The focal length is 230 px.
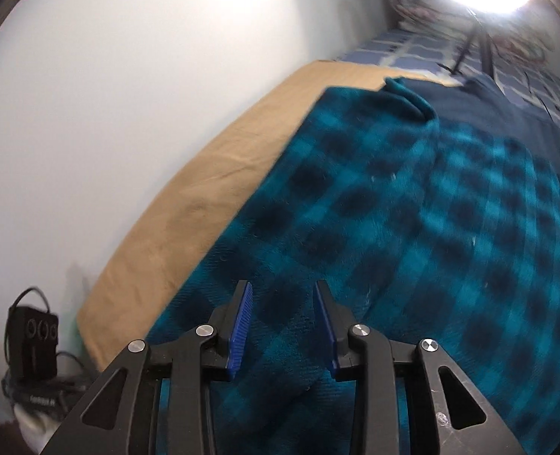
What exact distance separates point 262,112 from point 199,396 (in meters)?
0.395

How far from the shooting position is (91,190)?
0.853 feet

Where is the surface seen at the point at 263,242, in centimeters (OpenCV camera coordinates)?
(-1.4, 1.3, 20.1)

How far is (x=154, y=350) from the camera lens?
68 millimetres

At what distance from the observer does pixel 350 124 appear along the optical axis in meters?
0.239

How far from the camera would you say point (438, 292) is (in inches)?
5.41

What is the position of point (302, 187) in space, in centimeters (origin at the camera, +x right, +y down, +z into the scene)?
(2.1, -3.8, 21.7)

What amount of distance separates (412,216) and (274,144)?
20.4cm

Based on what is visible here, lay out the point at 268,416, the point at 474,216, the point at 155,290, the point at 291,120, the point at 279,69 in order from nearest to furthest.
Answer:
the point at 268,416 → the point at 474,216 → the point at 155,290 → the point at 291,120 → the point at 279,69

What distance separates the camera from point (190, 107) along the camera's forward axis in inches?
13.02

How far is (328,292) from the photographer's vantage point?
0.105 metres

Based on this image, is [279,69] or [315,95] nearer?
[315,95]

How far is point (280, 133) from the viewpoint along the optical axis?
312mm

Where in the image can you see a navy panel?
(493, 108)

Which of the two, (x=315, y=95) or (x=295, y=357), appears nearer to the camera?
(x=295, y=357)

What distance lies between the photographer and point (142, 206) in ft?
1.122

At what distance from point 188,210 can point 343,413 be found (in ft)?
0.894

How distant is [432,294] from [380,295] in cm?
4.2
